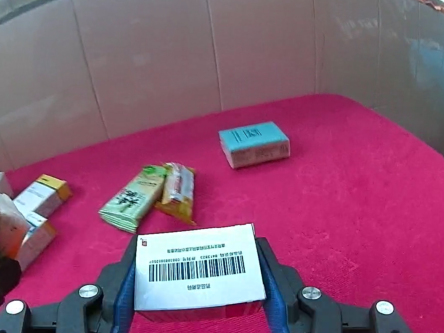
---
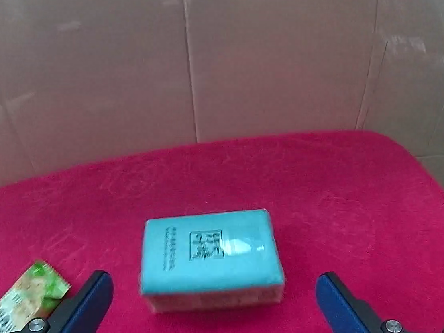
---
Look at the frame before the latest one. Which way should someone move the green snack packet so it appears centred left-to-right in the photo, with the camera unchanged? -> Right
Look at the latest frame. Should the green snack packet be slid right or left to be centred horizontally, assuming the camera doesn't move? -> Right
